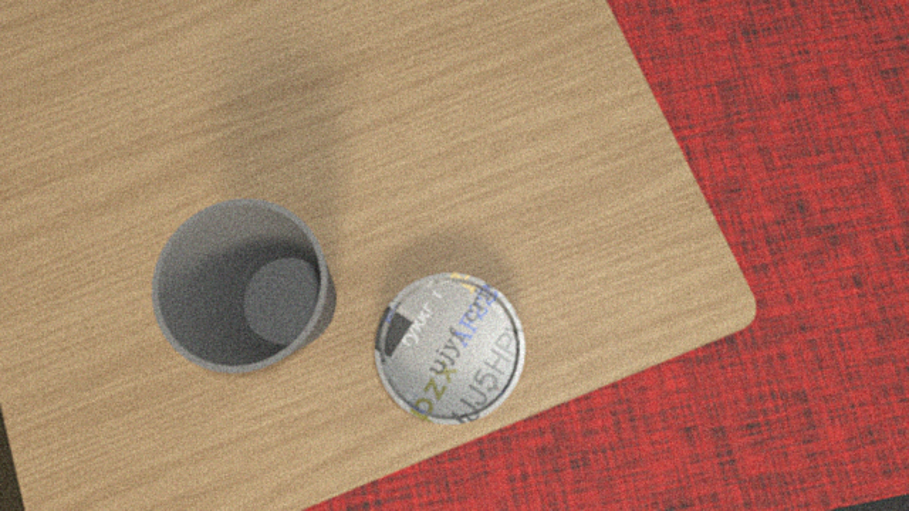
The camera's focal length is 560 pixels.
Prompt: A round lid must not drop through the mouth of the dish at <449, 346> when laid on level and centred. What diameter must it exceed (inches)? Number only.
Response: 3

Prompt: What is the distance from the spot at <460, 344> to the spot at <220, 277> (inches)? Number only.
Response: 5

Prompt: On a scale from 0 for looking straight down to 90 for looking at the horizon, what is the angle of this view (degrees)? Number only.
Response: 11

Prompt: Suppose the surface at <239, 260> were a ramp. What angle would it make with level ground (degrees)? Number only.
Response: 81

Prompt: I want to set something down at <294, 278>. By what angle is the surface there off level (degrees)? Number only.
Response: 0

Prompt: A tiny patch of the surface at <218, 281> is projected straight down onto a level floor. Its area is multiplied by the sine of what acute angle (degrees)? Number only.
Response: 9

